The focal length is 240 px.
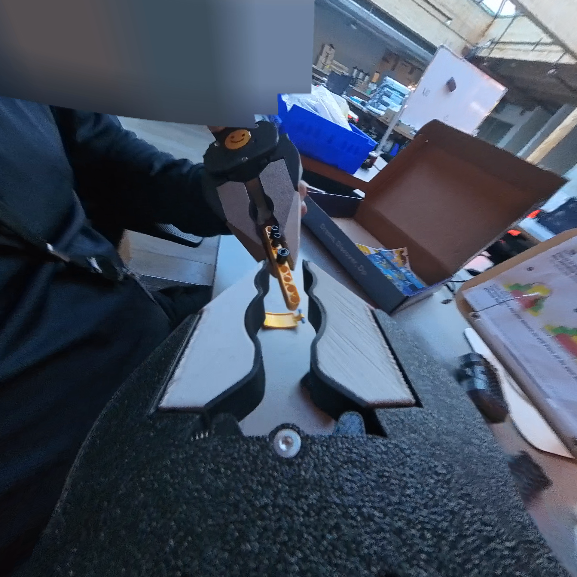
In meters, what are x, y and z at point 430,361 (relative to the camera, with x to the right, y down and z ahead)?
(0.044, 0.023, 0.075)

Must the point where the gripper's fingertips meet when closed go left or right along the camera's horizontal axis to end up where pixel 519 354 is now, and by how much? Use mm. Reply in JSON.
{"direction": "right", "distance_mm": 351}

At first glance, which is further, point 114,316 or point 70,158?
point 70,158

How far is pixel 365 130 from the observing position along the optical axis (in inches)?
140.42

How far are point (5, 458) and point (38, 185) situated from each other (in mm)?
195

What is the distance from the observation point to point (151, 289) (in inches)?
17.23

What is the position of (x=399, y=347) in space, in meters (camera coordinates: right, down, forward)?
(0.037, 0.019, 0.080)

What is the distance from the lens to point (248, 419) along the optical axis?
0.245 m

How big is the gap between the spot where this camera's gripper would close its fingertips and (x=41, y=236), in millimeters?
198

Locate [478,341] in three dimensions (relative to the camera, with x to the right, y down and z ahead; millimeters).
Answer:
(393, 110, 499)

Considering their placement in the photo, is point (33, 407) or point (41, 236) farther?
point (41, 236)

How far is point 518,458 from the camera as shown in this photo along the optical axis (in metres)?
0.319

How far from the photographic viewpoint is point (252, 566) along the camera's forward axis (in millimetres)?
37

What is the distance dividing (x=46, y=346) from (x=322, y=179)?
2.540ft

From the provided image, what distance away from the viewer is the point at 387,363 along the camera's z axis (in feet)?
0.245

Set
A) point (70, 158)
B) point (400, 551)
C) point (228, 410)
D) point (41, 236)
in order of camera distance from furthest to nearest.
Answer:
point (70, 158) → point (41, 236) → point (228, 410) → point (400, 551)

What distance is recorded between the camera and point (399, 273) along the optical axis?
563mm

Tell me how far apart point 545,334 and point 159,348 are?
0.515 m

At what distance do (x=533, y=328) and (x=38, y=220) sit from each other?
61.5 centimetres

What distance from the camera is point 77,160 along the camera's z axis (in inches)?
12.41

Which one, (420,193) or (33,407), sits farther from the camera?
(420,193)

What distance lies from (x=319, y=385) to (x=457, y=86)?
3.475 meters

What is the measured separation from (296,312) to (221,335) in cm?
29.0

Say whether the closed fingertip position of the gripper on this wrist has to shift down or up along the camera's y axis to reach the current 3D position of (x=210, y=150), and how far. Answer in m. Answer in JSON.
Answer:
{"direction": "up", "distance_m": 0.117}

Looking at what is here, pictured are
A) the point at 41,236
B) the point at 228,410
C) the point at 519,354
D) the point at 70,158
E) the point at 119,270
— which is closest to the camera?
the point at 228,410

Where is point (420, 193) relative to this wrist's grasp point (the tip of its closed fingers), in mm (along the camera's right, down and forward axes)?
(344, -232, 476)

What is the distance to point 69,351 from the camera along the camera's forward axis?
0.182 m
